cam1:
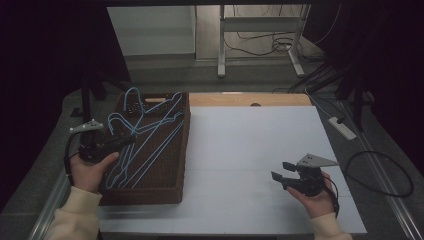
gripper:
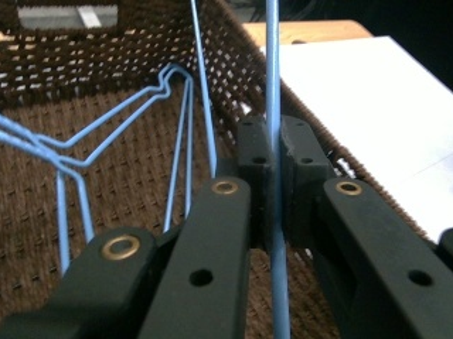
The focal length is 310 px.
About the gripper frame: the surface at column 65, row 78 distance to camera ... 32.9 cm.
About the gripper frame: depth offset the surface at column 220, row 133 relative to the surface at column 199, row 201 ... 28.1 cm.
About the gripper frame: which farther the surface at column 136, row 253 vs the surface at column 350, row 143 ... The surface at column 350, row 143.
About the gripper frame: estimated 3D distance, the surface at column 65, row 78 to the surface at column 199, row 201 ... 31.8 cm.
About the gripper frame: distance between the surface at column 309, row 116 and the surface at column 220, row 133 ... 13.3 cm.
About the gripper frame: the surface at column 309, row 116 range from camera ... 24.5 cm.
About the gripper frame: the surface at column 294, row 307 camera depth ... 25.7 cm.
